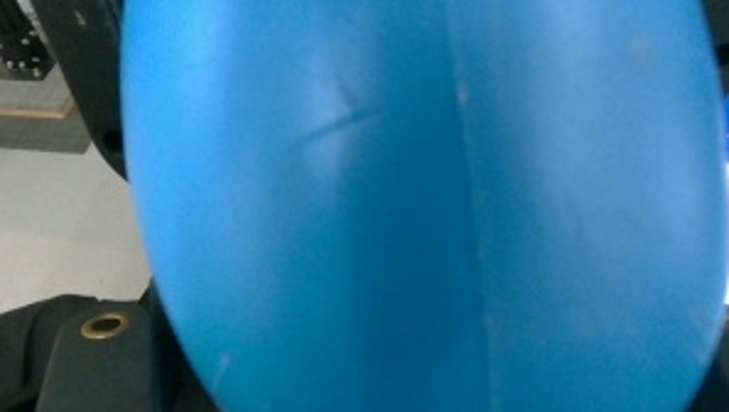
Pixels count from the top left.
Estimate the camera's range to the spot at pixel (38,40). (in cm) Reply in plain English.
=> Close to 147.3 cm.
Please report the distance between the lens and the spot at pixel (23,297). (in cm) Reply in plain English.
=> Roughly 106.6 cm from the viewpoint.
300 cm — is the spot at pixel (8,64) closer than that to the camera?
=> Yep.
